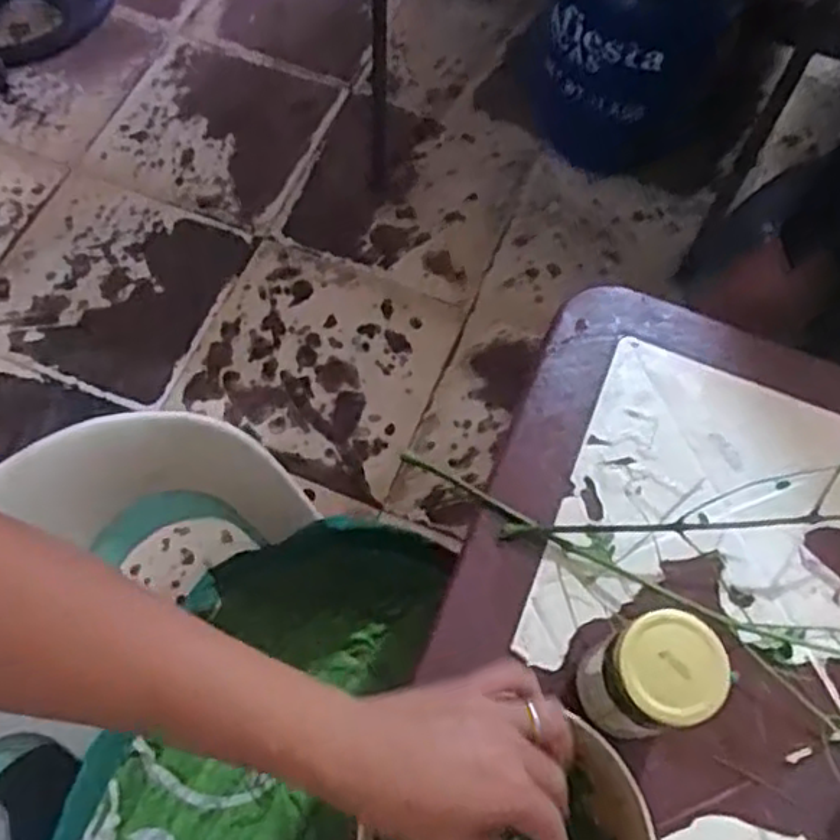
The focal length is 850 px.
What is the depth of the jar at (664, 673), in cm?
49.7
